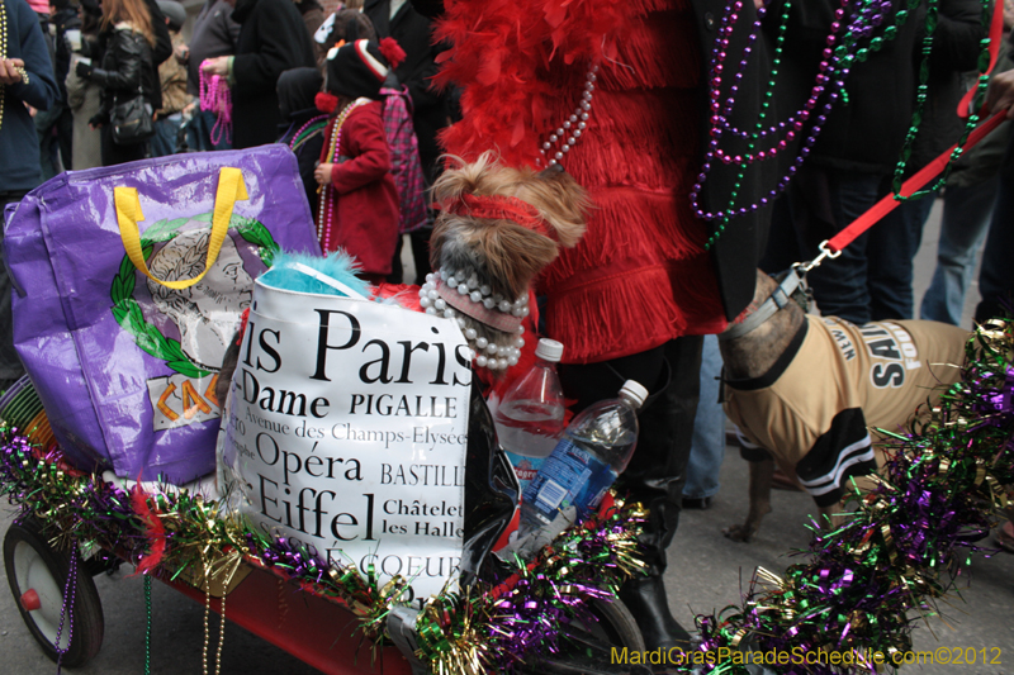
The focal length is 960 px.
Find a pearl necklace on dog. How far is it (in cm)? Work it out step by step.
Location: (478, 315)
Endpoints: (429, 274), (520, 351)
Span in pixels = √((520 − 429)² + (351 − 274)²) = 119 px
Actual span ≈ 10.2 cm
Depth = focal length × actual span ÷ span in pixels = 960 × 10.2 ÷ 119 = 82.3 cm
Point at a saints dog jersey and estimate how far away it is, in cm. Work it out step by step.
Location: (842, 395)
Endpoints: (745, 446), (966, 332)
Span in pixels = √((966 − 745)² + (446 − 332)²) = 249 px
Actual span ≈ 30.1 cm
Depth = focal length × actual span ÷ span in pixels = 960 × 30.1 ÷ 249 = 116.0 cm
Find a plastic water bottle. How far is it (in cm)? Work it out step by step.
Location: (579, 469)
Endpoints: (517, 554), (640, 385)
Span in pixels = √((640 − 517)² + (554 − 385)²) = 209 px
Actual span ≈ 19.0 cm
Depth = focal length × actual span ÷ span in pixels = 960 × 19.0 ÷ 209 = 87.3 cm
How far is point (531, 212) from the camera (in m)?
0.792
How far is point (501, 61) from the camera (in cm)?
81.0
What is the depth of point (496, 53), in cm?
80.6
